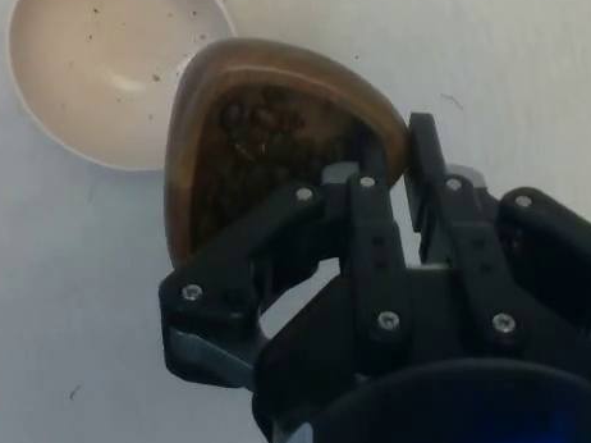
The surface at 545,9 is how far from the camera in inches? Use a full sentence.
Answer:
By my estimate, the surface at 545,9 is 17.3 inches from the camera.
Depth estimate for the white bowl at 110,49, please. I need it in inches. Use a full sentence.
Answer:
From the lens, the white bowl at 110,49 is about 17.7 inches away.
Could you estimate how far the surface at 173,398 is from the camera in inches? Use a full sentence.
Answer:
From the lens, the surface at 173,398 is about 23.4 inches away.
